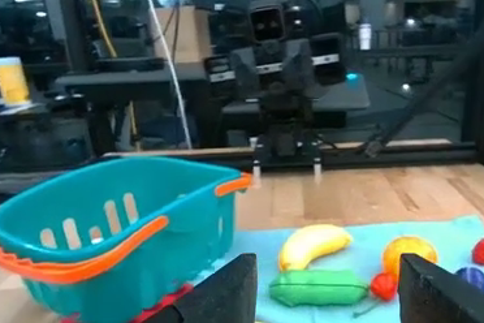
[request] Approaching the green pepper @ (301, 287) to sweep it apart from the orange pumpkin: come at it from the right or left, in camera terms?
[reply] Right.
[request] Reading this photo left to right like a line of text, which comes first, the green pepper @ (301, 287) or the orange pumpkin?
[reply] The green pepper.
